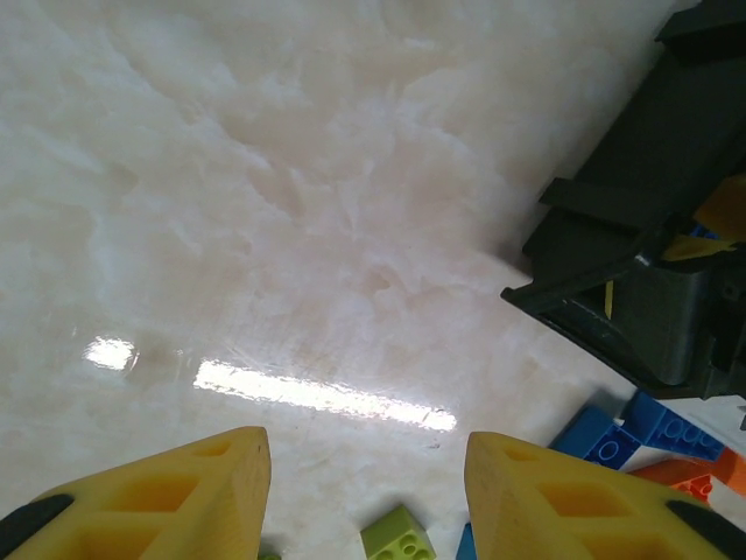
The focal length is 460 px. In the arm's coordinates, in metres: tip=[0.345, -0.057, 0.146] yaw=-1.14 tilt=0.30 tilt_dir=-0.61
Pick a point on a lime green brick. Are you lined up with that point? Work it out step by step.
Lime green brick: pixel (394, 537)
Where the gripper would land: (297, 273)
Error right in the picture ≈ 0.048 m
Error up in the picture ≈ -0.157 m
Picture right, in the arm's axes = (cos(yaw), sin(yaw)) = (cos(-1.14), sin(-1.14)) = (0.418, -0.909)
Picture up, in the arm's axes = (-sin(yaw), cos(yaw)) = (0.909, 0.418)
Move = error right × picture right + error up × picture up = 0.048 × (0.418, -0.909) + (-0.157) × (0.909, 0.418) = (-0.123, -0.109) m
Target = tip + move = (0.345, -0.057) + (-0.123, -0.109) = (0.222, -0.166) m
Length of the move = √((-0.123)² + (-0.109)²) = 0.164 m
Lined up (within 0.02 m)? 0.164 ≥ 0.02, so no
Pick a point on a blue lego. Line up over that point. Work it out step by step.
Blue lego: pixel (659, 428)
Where the gripper would land: (297, 273)
Error right in the picture ≈ 0.207 m
Error up in the picture ≈ -0.104 m
Picture right, in the arm's axes = (cos(yaw), sin(yaw)) = (cos(-1.14), sin(-1.14)) = (0.418, -0.909)
Picture up, in the arm's axes = (-sin(yaw), cos(yaw)) = (0.909, 0.418)
Move = error right × picture right + error up × picture up = 0.207 × (0.418, -0.909) + (-0.104) × (0.909, 0.418) = (-0.008, -0.232) m
Target = tip + move = (0.345, -0.057) + (-0.008, -0.232) = (0.337, -0.289) m
Length of the move = √((-0.008)² + (-0.232)²) = 0.232 m
Lined up before the move (within 0.02 m)? 0.232 ≥ 0.02, so no
